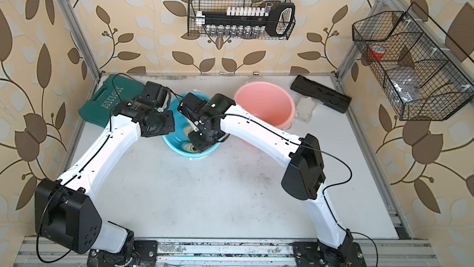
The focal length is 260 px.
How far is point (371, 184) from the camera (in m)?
0.905
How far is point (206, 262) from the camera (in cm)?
74.0
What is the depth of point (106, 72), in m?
1.274
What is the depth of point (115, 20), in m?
1.047
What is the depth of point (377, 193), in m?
0.875
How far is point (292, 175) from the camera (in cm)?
51.9
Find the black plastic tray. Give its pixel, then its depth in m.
(339, 102), 1.092 m
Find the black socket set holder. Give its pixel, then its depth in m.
(277, 18), 0.846 m
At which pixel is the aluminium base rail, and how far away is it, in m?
(59, 265), 0.737 m
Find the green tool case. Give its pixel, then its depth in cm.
(115, 89), 109.9 cm
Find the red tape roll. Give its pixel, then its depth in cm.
(374, 50), 88.6 cm
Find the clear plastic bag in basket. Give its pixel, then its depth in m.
(408, 90), 0.733 m
